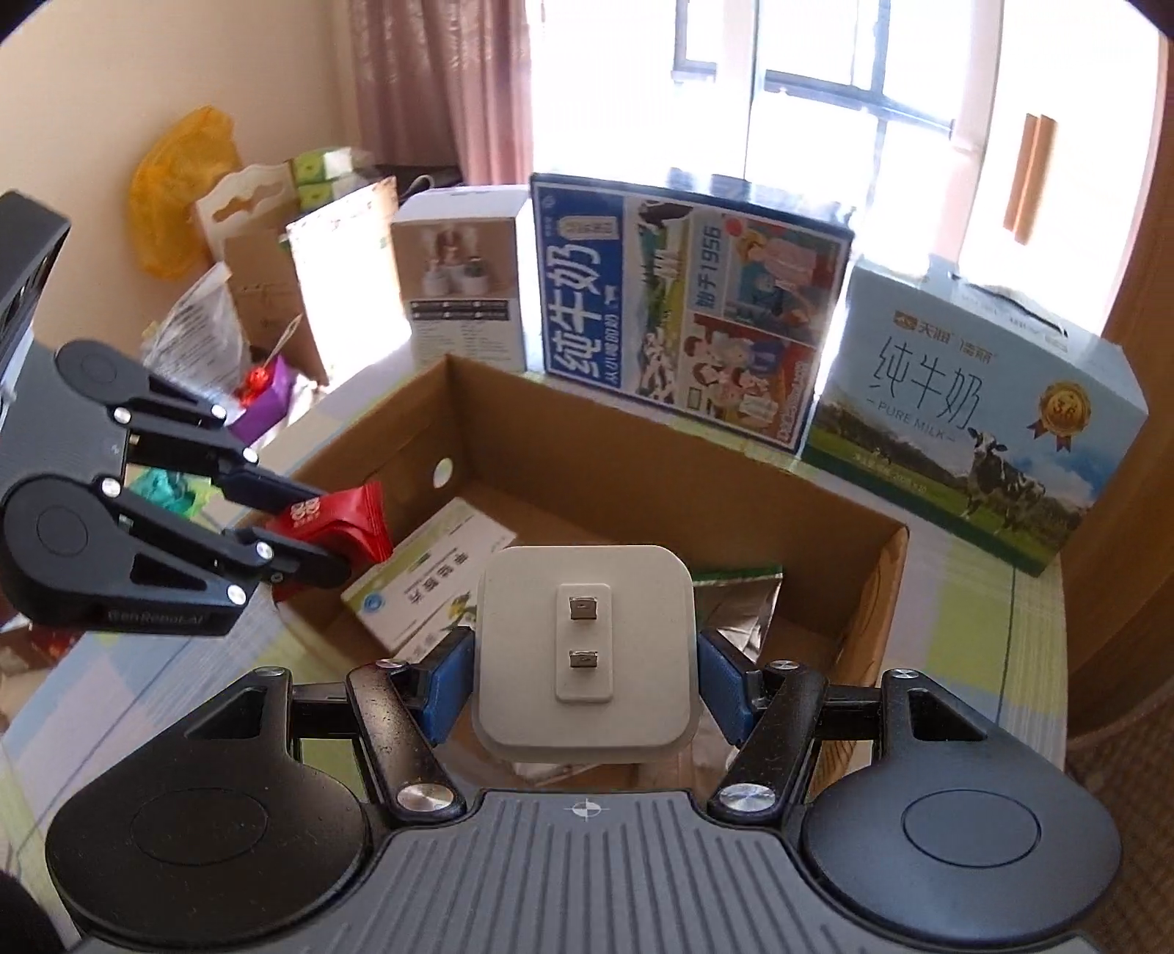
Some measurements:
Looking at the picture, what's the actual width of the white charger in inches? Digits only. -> 2.0
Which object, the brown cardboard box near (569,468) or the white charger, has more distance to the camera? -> brown cardboard box
